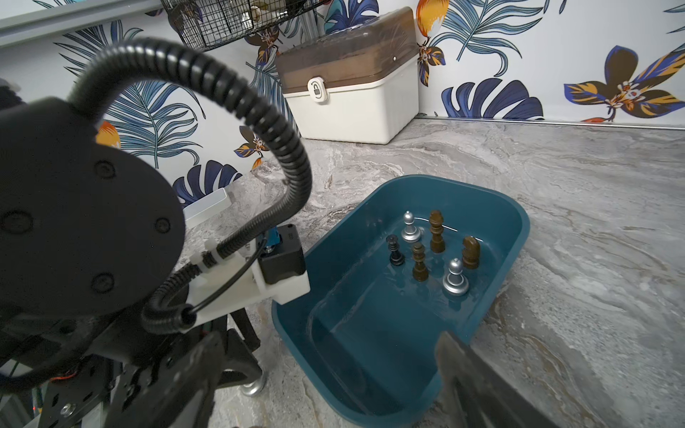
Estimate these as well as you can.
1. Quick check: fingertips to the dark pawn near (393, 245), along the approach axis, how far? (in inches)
7 inches or so.
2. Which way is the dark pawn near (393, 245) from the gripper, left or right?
Confirmed: right.
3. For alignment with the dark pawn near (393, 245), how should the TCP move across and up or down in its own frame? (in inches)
Go 3 inches right and 3 inches down.
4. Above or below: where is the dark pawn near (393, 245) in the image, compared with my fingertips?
The dark pawn near (393, 245) appears above the fingertips in the image.
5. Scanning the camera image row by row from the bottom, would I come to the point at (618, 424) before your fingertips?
Yes.
